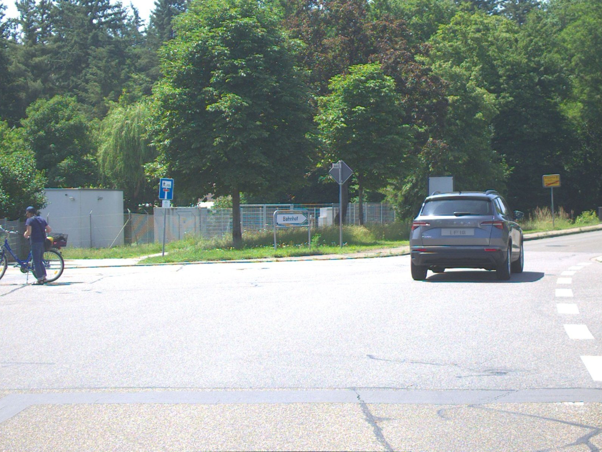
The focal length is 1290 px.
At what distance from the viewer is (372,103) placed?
51.1 metres

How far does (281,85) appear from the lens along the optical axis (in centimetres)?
4498

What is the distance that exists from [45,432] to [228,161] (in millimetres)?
37383

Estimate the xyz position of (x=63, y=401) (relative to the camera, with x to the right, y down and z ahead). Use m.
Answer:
(-1.81, 1.33, 9.81)

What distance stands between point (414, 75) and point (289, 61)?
837 cm

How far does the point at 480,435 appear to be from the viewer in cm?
849

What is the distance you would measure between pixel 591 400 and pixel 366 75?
41143 millimetres

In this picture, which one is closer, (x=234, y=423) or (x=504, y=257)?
(x=234, y=423)

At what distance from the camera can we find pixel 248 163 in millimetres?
45752

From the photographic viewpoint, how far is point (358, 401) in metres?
9.83

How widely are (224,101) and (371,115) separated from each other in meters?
6.61

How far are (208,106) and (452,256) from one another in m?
24.5

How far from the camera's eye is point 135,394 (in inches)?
404

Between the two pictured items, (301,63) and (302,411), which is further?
(301,63)

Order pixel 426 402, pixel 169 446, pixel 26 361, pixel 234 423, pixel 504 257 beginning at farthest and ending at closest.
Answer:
pixel 504 257 > pixel 26 361 > pixel 426 402 > pixel 234 423 > pixel 169 446

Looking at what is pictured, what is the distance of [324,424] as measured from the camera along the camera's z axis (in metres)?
8.80

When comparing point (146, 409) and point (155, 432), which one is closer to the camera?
point (155, 432)

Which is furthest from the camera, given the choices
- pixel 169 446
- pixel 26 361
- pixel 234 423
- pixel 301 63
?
pixel 301 63

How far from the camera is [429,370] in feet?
37.5

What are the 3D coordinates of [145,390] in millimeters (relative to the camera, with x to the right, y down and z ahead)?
(-1260, 1322, 10464)

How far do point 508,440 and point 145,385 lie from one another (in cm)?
346

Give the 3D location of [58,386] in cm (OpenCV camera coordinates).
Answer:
(-202, 133, 1073)

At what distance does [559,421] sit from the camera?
909 centimetres
